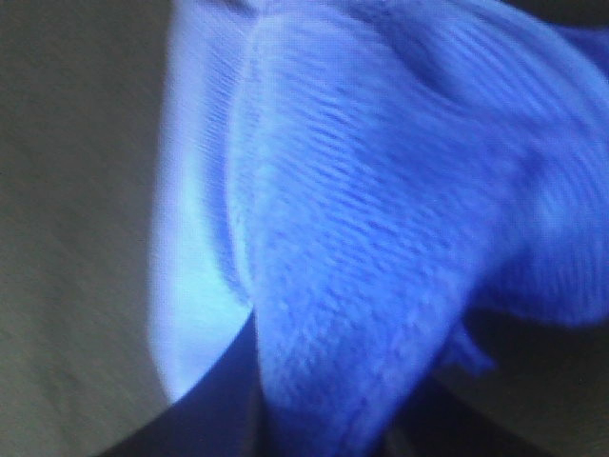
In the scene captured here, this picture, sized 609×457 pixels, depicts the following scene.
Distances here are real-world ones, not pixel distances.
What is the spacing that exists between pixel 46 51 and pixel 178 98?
0.263ft

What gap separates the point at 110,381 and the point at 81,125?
0.433 feet

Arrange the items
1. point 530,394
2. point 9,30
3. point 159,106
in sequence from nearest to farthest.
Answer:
point 530,394 → point 159,106 → point 9,30

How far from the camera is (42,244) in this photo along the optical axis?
25.8cm

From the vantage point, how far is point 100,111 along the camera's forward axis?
226 mm

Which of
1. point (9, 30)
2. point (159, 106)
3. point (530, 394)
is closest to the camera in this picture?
point (530, 394)

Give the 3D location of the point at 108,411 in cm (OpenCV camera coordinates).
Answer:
(-10.4, 10.6, 25.4)

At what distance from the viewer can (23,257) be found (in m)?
0.267

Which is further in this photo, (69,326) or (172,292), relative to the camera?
(69,326)

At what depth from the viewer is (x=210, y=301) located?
0.687ft

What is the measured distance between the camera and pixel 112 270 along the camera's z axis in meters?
0.240

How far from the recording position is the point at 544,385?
160 mm

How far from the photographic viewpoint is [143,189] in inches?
8.81

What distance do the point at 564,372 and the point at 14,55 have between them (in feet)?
0.921

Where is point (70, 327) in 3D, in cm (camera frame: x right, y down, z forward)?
(-12.6, 6.2, 25.8)

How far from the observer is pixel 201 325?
0.213 metres

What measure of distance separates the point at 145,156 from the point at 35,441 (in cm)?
19.2

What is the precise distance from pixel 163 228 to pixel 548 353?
163mm

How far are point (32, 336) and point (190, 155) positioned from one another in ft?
0.509

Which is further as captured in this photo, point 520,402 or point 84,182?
point 84,182

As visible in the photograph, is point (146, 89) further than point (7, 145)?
No

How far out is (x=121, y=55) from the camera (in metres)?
0.216

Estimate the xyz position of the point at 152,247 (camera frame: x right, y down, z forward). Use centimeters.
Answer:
(-7.2, 1.7, 22.6)
